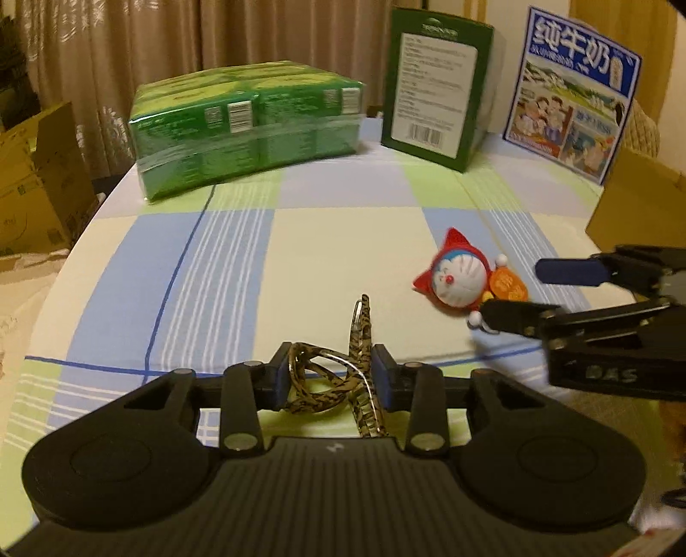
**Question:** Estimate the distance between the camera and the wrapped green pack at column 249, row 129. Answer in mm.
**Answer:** 300 mm.

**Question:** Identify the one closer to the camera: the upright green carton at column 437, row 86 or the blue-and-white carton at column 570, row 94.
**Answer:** The upright green carton.

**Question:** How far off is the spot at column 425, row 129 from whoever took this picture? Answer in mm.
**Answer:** 372 mm.

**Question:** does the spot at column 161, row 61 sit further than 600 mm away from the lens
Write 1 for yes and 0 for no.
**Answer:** 1

